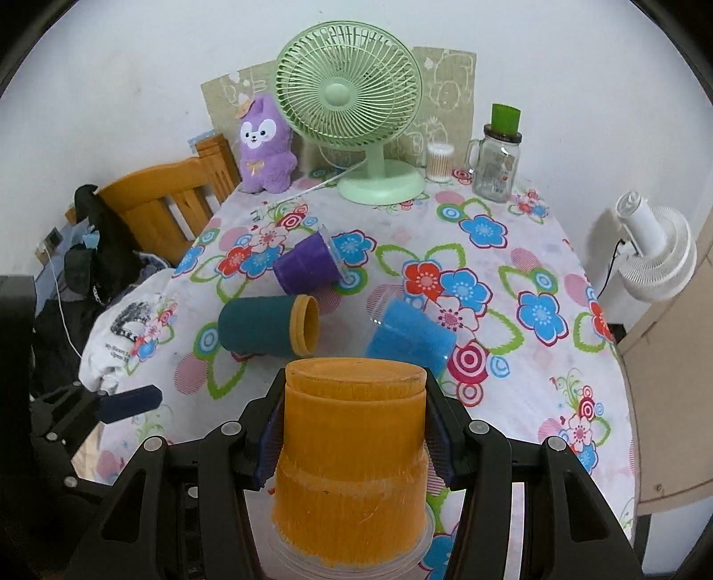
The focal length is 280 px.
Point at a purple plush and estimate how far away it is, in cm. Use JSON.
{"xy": [268, 162], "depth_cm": 48.7}
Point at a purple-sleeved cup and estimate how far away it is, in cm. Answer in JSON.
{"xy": [313, 264], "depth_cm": 31.6}
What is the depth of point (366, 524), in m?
0.070
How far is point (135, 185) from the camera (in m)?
0.586
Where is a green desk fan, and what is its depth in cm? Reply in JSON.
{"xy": [347, 83], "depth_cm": 26.7}
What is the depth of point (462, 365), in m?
0.273
